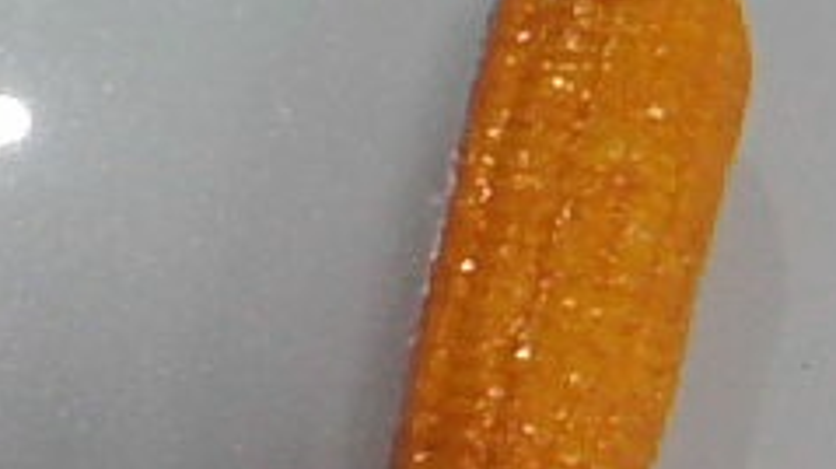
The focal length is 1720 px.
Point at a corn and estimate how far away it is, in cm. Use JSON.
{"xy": [613, 82], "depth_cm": 27.9}
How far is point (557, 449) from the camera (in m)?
0.257
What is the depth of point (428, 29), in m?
0.338
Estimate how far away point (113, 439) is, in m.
0.304
